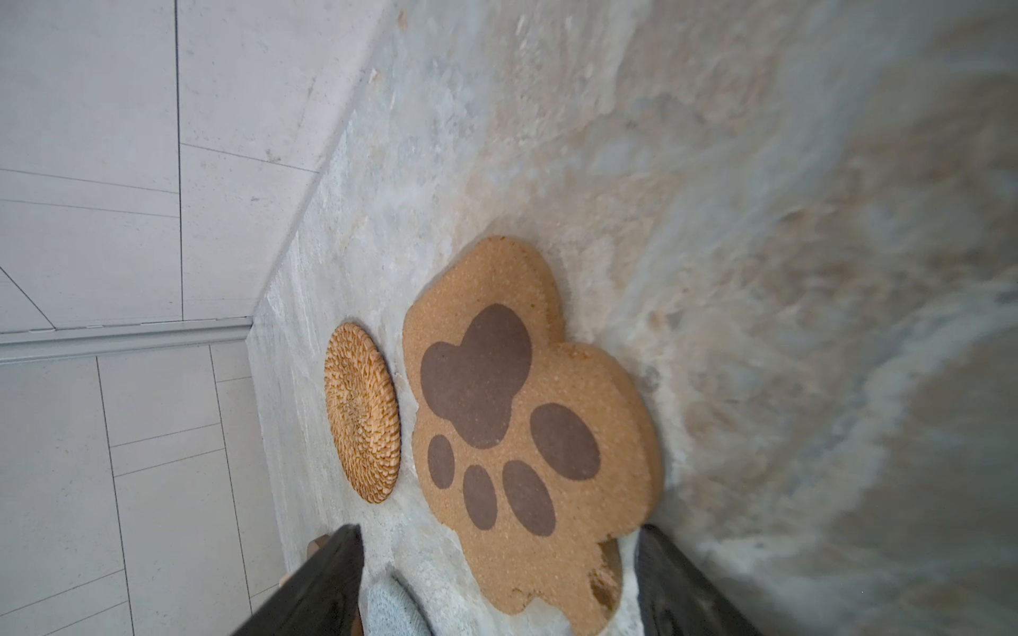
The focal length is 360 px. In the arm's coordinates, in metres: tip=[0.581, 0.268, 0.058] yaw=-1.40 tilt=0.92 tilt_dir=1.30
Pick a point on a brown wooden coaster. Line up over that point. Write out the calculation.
Brown wooden coaster: at (535, 440)
Where the gripper would land: (548, 511)
Error right in the picture ≈ -0.005 m
Error up in the picture ≈ 0.020 m
Picture right, in the arm's axes = (cos(yaw), sin(yaw)) = (cos(-1.40), sin(-1.40)) = (0.170, -0.985)
Picture up, in the arm's axes = (-sin(yaw), cos(yaw)) = (0.985, 0.170)
Move = error right * picture right + error up * picture up = -0.005 * (0.170, -0.985) + 0.020 * (0.985, 0.170) = (0.019, 0.008) m
Goal = tip + move = (0.581, 0.268) + (0.019, 0.008) = (0.600, 0.276) m
Length of the move = sqrt(0.019^2 + 0.008^2) = 0.021 m
Lined up before moving (within 0.02 m)? 0.021 >= 0.02, so no
